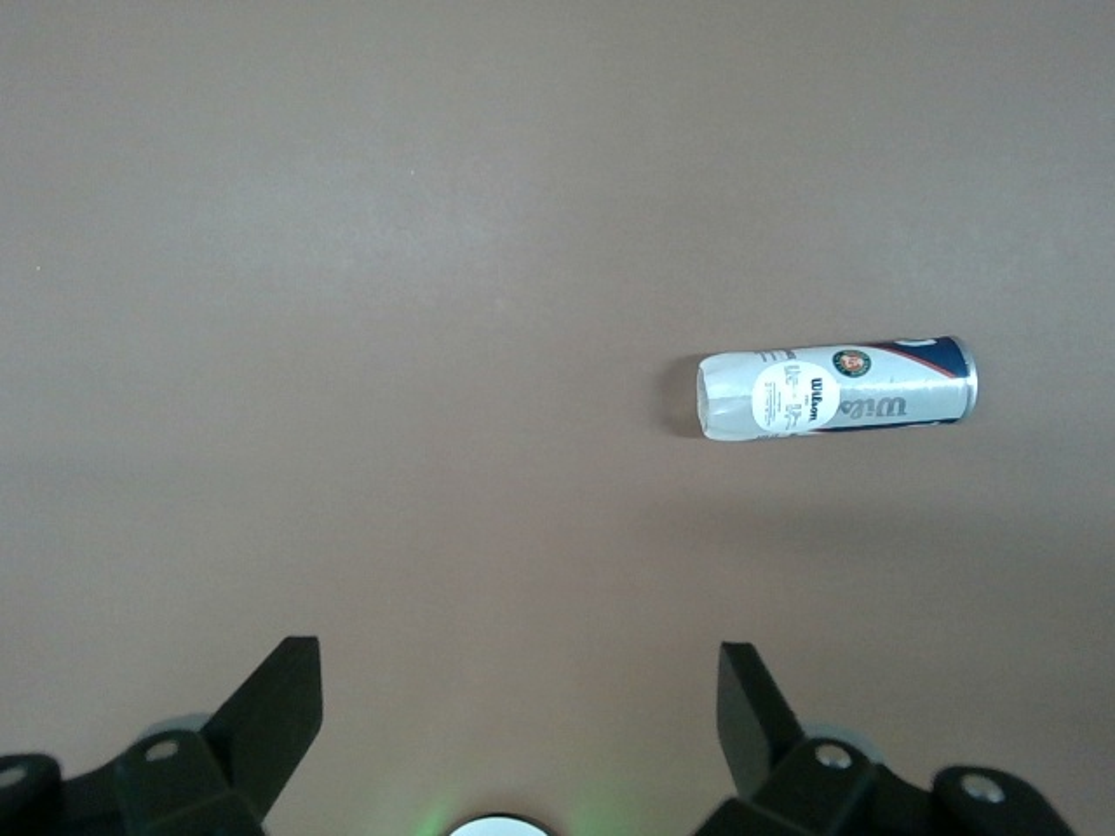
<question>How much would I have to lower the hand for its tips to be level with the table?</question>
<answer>approx. 47.2 centimetres</answer>
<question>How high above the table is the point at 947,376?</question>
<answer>approx. 7.0 centimetres</answer>
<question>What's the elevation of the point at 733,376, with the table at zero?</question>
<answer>approx. 6.4 centimetres</answer>
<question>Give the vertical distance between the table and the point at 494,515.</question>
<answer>approx. 0.0 centimetres</answer>
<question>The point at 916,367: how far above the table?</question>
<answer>approx. 6.7 centimetres</answer>
